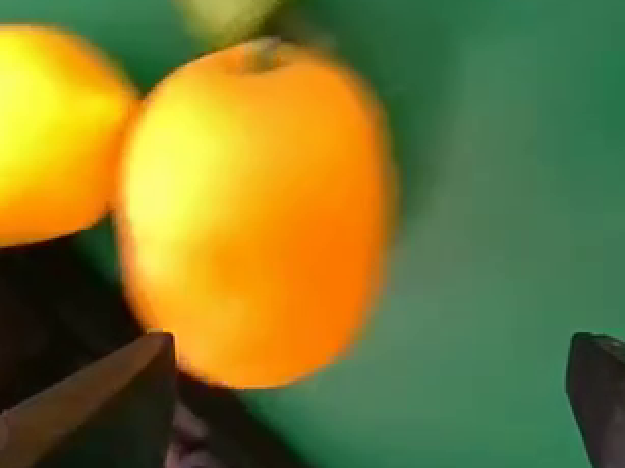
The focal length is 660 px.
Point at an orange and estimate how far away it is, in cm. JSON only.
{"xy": [257, 186], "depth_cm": 12.2}
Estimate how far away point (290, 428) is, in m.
0.21
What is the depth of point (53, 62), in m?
0.13
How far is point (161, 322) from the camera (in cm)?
13.3
